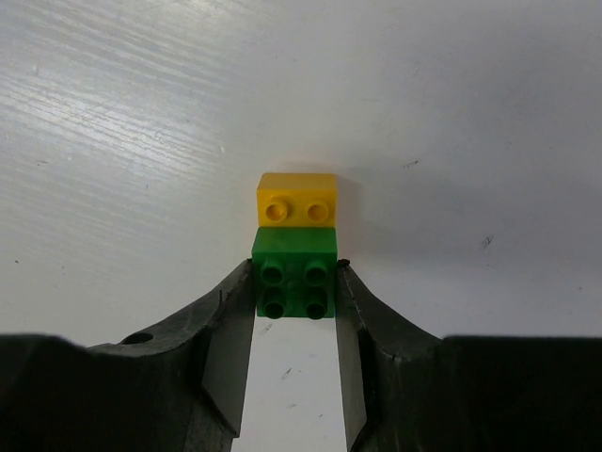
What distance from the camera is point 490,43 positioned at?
0.133 m

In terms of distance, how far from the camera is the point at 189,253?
0.181 metres

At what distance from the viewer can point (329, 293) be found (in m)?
0.140

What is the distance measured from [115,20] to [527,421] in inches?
6.51

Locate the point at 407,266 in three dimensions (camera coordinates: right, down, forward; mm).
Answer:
(48, 20, 179)

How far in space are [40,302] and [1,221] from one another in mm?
50

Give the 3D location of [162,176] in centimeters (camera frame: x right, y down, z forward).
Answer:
(-6.5, -2.1, 16.3)

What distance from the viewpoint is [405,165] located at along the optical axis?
0.511 ft

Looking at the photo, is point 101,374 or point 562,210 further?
point 562,210

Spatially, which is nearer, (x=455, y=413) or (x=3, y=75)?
(x=455, y=413)

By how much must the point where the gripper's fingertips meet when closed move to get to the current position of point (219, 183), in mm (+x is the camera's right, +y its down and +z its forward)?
(-34, -36, 14)

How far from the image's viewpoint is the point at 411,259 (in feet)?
0.582

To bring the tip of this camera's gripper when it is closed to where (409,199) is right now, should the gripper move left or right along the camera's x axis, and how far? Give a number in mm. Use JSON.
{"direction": "right", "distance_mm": 50}

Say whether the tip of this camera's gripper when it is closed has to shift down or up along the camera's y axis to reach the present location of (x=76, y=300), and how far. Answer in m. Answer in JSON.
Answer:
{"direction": "down", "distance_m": 0.023}

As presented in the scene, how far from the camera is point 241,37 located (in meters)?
0.136

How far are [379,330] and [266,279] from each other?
0.210 feet

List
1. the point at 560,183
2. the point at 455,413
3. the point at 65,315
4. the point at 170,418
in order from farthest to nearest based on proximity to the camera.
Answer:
1. the point at 65,315
2. the point at 560,183
3. the point at 170,418
4. the point at 455,413

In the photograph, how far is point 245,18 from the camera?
0.133 metres

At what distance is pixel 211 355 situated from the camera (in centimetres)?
8.0

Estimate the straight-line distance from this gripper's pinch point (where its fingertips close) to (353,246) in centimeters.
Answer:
3.8

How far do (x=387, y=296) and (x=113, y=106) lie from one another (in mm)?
152

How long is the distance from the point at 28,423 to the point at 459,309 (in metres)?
0.189

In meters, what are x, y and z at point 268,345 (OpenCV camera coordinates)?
(-0.022, 0.068, 0.208)

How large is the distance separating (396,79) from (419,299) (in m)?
0.108

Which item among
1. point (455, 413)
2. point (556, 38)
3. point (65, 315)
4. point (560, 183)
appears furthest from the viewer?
point (65, 315)

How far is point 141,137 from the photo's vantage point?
155 millimetres

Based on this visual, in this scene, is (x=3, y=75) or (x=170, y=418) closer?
(x=170, y=418)
